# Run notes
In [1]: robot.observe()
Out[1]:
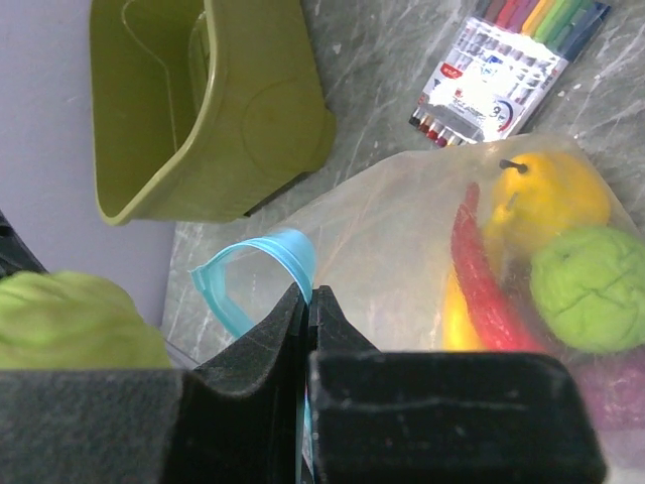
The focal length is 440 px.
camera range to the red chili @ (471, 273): 27.7 centimetres
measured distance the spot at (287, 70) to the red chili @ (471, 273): 27.3 centimetres
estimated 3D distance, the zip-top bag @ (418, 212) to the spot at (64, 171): 51.6 centimetres
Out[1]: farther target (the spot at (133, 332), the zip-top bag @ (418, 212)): The zip-top bag @ (418, 212)
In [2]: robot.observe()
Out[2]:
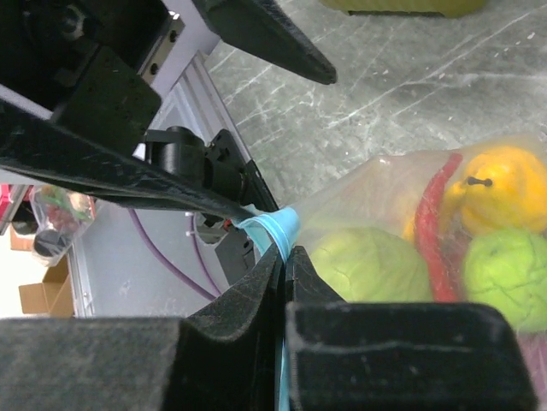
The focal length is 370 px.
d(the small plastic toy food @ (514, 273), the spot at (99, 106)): 24.3 centimetres
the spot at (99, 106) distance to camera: 16.5 centimetres
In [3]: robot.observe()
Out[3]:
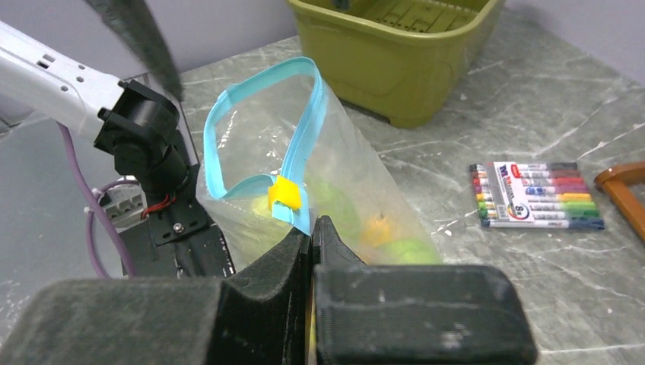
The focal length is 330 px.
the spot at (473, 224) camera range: 41.3 centimetres
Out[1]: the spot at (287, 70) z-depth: 42.6 centimetres
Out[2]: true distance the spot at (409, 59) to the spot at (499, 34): 8.9 centimetres
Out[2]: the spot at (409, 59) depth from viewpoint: 39.5 centimetres
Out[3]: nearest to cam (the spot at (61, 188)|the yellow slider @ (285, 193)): The yellow slider @ (285, 193)
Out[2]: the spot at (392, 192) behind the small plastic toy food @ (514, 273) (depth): 16.2 centimetres
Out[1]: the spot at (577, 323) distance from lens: 23.1 centimetres
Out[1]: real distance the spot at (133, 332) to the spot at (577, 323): 21.9 centimetres
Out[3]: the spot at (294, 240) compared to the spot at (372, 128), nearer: The spot at (294, 240)
